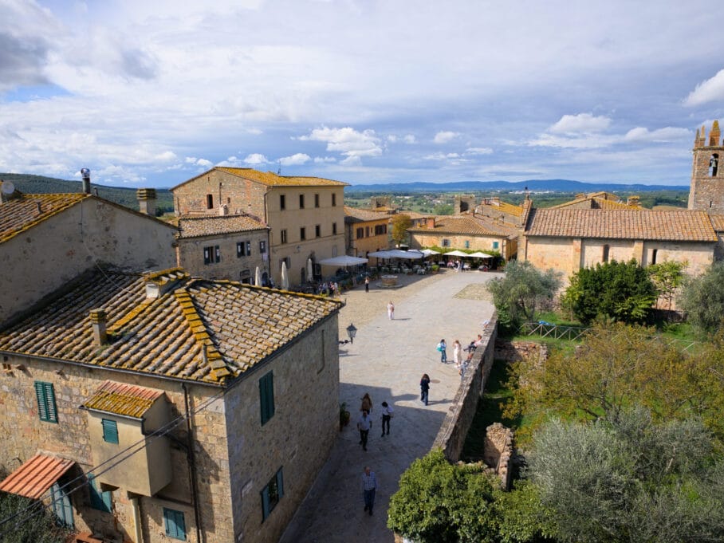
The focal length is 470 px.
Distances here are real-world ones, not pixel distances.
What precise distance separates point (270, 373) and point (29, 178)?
73.5 meters

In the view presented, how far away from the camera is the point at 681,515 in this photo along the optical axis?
7.17 metres

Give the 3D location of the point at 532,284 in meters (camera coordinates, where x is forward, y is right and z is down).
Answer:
(24.77, 9.11, 0.68)

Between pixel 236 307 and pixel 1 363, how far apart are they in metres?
4.98

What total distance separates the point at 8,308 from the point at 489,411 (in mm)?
14946

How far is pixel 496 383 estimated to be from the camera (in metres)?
20.0

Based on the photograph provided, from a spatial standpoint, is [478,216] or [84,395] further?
[478,216]

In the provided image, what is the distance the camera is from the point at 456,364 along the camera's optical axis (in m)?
20.9

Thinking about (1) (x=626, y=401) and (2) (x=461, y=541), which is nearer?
(2) (x=461, y=541)

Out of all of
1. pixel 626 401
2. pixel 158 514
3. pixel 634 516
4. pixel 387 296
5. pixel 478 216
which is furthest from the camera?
pixel 478 216

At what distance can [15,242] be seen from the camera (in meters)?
10.2

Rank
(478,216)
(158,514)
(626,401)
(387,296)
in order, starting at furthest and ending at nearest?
(478,216)
(387,296)
(626,401)
(158,514)

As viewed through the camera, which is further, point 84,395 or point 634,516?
point 84,395

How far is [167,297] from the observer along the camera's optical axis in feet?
35.0

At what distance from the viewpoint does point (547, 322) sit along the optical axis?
25.3 m

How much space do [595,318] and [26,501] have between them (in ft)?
77.4

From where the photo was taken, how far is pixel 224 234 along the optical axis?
98.1 feet

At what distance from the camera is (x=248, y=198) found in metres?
34.5

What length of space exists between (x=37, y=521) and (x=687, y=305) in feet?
82.9

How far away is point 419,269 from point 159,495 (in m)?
37.6

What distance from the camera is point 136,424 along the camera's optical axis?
811 cm

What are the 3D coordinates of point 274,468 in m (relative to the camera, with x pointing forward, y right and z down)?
(10.24, -1.91, 4.32)

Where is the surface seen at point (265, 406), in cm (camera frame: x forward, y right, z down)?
(967, -199, 279)
